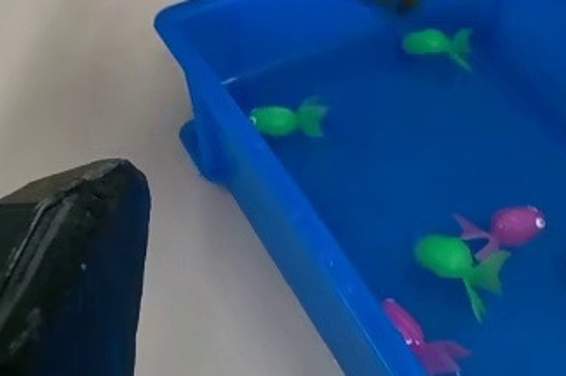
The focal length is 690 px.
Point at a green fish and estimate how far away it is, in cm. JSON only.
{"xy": [443, 255], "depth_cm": 27.3}
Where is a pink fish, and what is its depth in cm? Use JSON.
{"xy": [439, 355], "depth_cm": 25.4}
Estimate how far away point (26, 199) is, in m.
0.077
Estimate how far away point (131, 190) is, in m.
0.090
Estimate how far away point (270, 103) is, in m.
0.337
